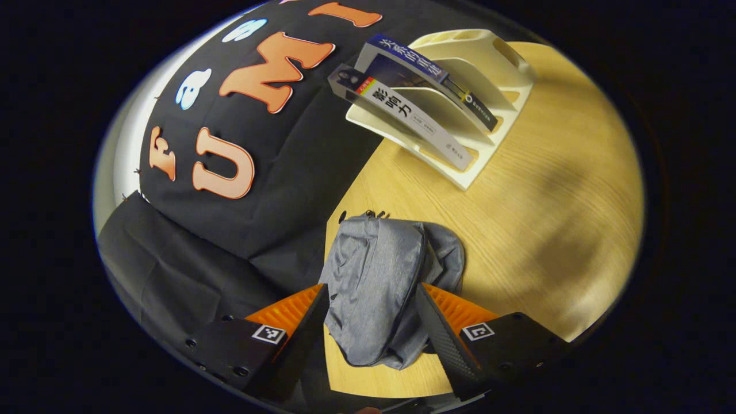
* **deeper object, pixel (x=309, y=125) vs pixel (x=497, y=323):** Pixel (x=309, y=125)
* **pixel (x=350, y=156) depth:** 68.0 centimeters
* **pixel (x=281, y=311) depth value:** 9.0 centimeters
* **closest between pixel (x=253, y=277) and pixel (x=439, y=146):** Pixel (x=439, y=146)
